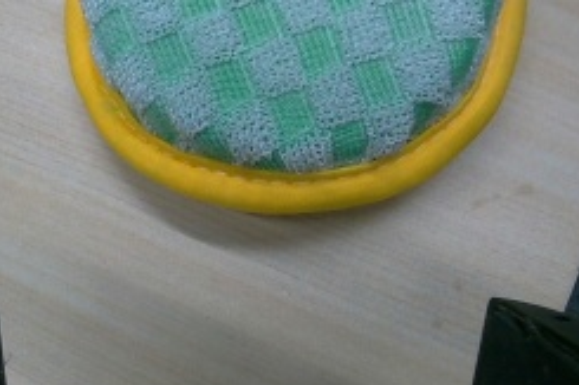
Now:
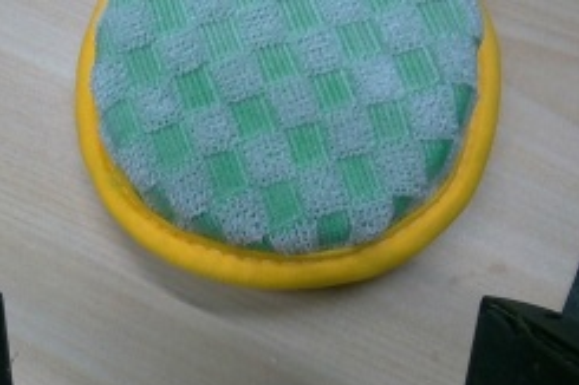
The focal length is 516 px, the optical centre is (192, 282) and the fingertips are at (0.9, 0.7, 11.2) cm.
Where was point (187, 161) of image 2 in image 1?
[188, 73]
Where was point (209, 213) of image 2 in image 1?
[212, 128]
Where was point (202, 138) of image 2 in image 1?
[203, 47]
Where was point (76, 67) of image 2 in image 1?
out of view
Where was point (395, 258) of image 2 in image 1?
[415, 177]
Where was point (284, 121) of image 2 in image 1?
[293, 26]
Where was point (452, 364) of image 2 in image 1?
[476, 293]
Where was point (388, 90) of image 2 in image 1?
out of view
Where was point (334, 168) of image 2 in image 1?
[348, 74]
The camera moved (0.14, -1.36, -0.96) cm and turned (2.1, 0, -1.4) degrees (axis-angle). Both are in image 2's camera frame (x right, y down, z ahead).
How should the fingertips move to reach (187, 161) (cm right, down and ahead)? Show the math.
Match in image 1: (188, 73)
Lens distortion: small
Corrected for the turn = (188, 73) rotated by (-2.1, 0, 1.4) degrees = (193, 95)
Shift in y = 95 − 161 = -66 px
Pixels from centre = 95 − 282 = -187 px
Depth = (focal length × move down − pixels from centre × move ahead) ÷ shift = (516 × (-1.36) − (-187) × (-0.96)) ÷ (-66) = (-701.76 − 179.52) ÷ (-66) = -881.28 ÷ (-66) = 13.4 cm
Right of the camera = (x − centre x) × depth ÷ focal length = (187 − 192) × 13.4 ÷ 516 = -0.1 cm
Down from the camera = (y − centre y) × depth ÷ focal length = (161 − 282) × 13.4 ÷ 516 = -3.1 cm
Offset = (right, down, depth) − fingertips = (-0.1, -3.1, 13.4) − (0.9, 0.7, 11.2) = (-1.0, -3.8, 2.2) cm
Between the fingers? no
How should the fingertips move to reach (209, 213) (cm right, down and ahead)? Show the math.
Match in image 1: (212, 128)
Lens distortion: small
Corrected for the turn = (212, 128) rotated by (-2.1, 0, 1.4) degrees = (215, 149)
Shift in y = 149 − 213 = -64 px
Pixels from centre = 149 − 282 = -133 px
Depth = (focal length × move down − pixels from centre × move ahead) ÷ shift = (516 × (-1.36) − (-133) × (-0.96)) ÷ (-64) = (-701.76 − 127.68) ÷ (-64) = -829.44 ÷ (-64) = 13.0 cm
Right of the camera = (x − centre x) × depth ÷ focal length = (209 − 192) × 13.0 ÷ 516 = 0.4 cm
Down from the camera = (y − centre y) × depth ÷ focal length = (213 − 282) × 13.0 ÷ 516 = -1.7 cm
Offset = (right, down, depth) − fingertips = (0.4, -1.7, 13.0) − (0.9, 0.7, 11.2) = (-0.5, -2.4, 1.8) cm
Between the fingers? no
